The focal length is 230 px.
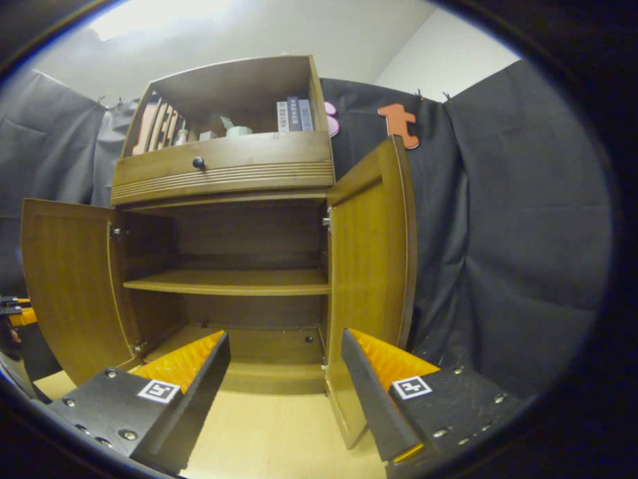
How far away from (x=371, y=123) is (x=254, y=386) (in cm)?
125.4

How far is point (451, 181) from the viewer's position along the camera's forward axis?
2.745ft

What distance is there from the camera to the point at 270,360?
0.576m

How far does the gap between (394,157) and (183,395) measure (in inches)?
9.14

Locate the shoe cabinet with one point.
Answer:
(235, 277)

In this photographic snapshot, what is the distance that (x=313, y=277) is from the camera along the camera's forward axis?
0.584 m

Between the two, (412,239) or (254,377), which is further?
(254,377)

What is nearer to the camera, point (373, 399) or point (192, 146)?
point (373, 399)

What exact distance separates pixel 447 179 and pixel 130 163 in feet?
3.787

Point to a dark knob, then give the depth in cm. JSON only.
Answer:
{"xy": [198, 163], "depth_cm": 39.8}

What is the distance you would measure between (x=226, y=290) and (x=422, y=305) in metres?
0.802

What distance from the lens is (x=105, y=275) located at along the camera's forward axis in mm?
348

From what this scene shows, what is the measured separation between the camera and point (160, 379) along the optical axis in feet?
0.208

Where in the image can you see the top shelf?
(229, 119)

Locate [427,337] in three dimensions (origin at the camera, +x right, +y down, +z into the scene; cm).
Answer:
(53.9, 51.8, 87.3)

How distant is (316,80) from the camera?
0.487m

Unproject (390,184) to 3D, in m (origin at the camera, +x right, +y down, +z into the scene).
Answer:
(0.068, -0.057, 0.192)

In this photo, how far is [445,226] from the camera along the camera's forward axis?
83.8 cm

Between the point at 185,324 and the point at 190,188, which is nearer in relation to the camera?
the point at 190,188

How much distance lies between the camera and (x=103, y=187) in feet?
1.968
